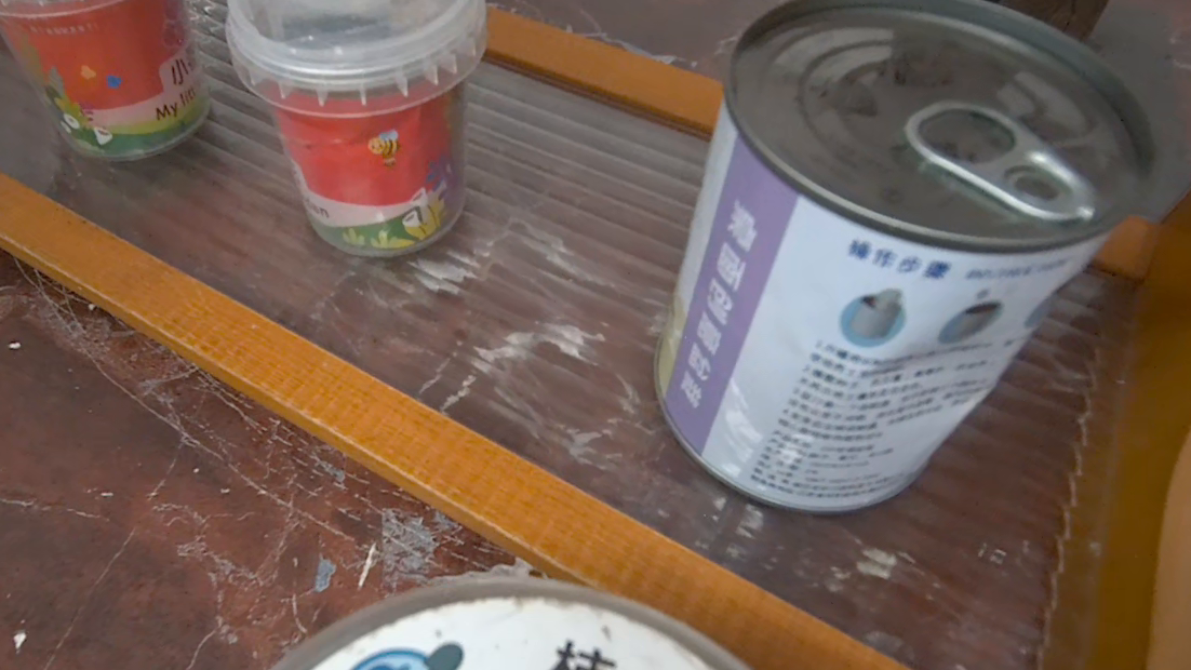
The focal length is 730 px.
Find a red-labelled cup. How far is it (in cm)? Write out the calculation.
Location: (356, 3)
Opposite edges: (253, 90), (460, 90)
Span in pixels = 460 - 253 = 207 px
Real span ≈ 5.4 cm
Depth = focal length × real span / span in pixels = 730 × 5.4 / 207 = 19.0 cm
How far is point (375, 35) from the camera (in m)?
0.189
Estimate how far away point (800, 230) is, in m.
0.129
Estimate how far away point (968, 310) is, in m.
0.127
